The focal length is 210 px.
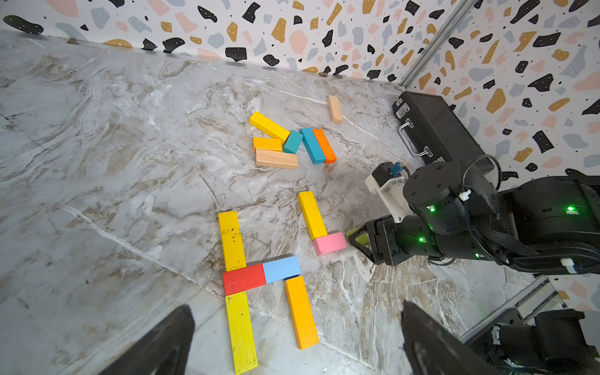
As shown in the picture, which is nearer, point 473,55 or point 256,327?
point 256,327

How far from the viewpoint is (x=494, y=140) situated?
645mm

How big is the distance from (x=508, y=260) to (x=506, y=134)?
61.5 cm

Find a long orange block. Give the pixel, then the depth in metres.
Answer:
(302,312), 0.317 metres

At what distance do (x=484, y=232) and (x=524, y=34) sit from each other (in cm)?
69.7

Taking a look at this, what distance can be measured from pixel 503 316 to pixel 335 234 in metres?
0.414

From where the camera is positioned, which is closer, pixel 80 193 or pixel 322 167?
pixel 80 193

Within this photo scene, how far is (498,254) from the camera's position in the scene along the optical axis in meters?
0.225

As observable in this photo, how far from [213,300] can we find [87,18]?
1.867 ft

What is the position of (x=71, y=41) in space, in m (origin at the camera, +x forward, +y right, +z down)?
(0.427, -0.456, -0.293)

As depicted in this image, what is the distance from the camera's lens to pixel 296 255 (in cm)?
35.4

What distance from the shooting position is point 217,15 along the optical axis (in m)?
0.486

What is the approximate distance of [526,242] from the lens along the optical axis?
207 millimetres

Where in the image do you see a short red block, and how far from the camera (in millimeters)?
[243, 279], 311 millimeters

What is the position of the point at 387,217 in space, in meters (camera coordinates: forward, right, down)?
(0.333, 0.145, 0.034)

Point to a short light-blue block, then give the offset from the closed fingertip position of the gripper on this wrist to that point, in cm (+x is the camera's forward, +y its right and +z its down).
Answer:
(281, 269), offset (24.1, -2.4, 6.1)

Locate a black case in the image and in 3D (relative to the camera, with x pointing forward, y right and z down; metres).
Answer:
(435, 127), at (0.612, 0.406, -0.185)

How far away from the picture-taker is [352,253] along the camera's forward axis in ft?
1.342

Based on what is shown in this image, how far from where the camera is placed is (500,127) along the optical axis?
631 millimetres

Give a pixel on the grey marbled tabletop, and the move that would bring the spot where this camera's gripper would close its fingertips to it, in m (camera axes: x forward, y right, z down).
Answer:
(97, 162), offset (0.236, -0.313, -0.099)

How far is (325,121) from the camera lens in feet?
1.849

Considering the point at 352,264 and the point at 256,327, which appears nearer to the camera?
the point at 256,327
